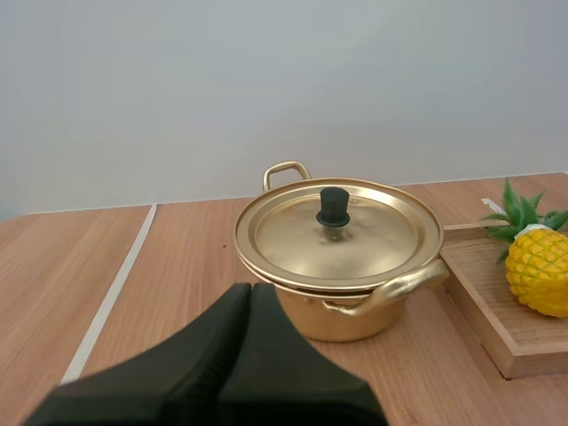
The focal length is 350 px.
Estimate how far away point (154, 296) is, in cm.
32.9
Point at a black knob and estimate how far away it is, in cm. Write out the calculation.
Pixel: (333, 205)
Edges: (332, 186), (332, 226)
Apparent size = 226 - 186 = 40 px
Real size ≈ 3.2 cm
Depth = focal length × real size / apparent size = 350 × 3.2 / 40 = 28.0 cm
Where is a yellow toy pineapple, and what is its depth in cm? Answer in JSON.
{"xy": [536, 266], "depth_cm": 25.5}
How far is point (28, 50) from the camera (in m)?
0.38
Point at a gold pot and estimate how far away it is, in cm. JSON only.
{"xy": [342, 266], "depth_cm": 24.2}
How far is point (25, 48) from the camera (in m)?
0.38
